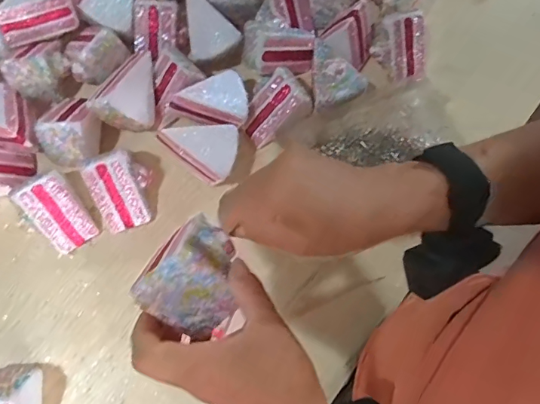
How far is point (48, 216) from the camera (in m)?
0.473
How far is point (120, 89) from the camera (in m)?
0.515
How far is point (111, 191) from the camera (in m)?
0.477
